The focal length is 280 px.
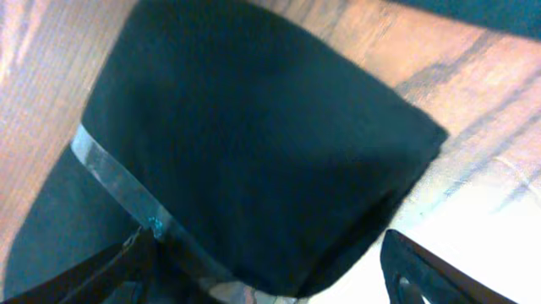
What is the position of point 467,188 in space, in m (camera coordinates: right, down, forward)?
(0.085, 0.016, 0.115)

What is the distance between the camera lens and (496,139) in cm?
11.2

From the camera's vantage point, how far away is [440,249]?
0.118 meters

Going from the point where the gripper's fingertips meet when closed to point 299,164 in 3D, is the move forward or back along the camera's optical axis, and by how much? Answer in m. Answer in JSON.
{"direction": "forward", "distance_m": 0.023}

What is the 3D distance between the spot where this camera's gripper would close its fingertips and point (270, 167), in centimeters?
3.6

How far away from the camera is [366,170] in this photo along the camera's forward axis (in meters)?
0.118

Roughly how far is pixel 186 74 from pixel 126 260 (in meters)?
0.083

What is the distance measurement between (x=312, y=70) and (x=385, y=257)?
3.24 inches

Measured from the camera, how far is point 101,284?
6.1 cm

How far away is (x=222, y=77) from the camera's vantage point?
12.5 cm

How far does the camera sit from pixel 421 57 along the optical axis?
0.391 ft

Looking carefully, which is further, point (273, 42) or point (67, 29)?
point (67, 29)

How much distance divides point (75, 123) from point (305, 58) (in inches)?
5.68

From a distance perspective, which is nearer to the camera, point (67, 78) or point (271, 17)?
point (271, 17)

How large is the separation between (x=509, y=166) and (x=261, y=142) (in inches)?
4.04

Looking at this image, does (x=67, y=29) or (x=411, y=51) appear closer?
(x=411, y=51)

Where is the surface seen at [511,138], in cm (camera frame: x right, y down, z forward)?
(10.0, -0.5, 11.1)

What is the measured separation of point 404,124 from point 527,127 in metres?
0.046

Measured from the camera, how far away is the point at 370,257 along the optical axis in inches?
4.92

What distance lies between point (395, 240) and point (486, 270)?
65 millimetres

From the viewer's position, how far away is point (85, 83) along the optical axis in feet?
0.543

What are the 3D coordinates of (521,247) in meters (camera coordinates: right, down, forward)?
(0.103, 0.039, 0.110)

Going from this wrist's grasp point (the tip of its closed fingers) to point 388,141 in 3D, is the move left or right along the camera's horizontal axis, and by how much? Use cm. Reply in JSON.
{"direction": "right", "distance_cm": 5.3}

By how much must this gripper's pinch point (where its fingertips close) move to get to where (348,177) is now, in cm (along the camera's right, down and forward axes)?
(3.5, -2.3, 2.3)

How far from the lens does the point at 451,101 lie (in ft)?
0.382
